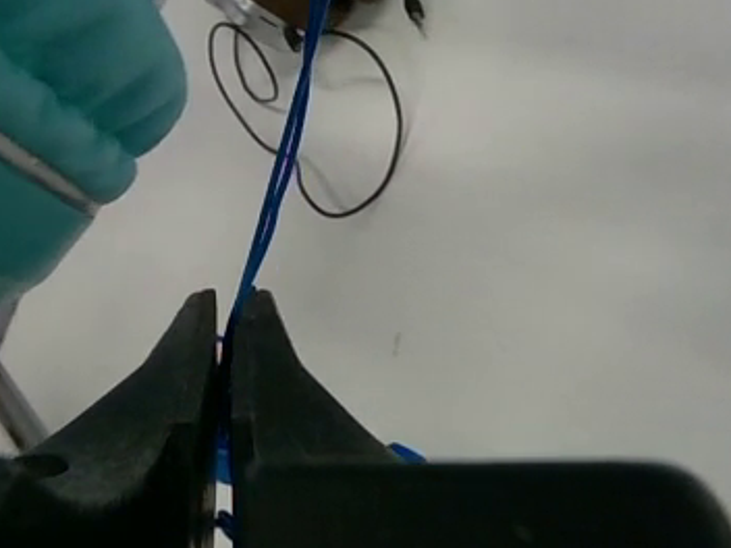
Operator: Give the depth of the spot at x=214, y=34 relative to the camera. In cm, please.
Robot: 57.7 cm
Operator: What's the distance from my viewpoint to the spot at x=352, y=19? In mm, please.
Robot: 471 mm
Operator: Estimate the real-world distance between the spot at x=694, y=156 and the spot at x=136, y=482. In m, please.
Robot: 0.285 m
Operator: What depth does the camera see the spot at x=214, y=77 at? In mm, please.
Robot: 563 mm
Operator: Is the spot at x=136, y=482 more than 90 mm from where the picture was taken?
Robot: No
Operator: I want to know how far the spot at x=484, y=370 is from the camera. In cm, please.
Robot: 35.0 cm
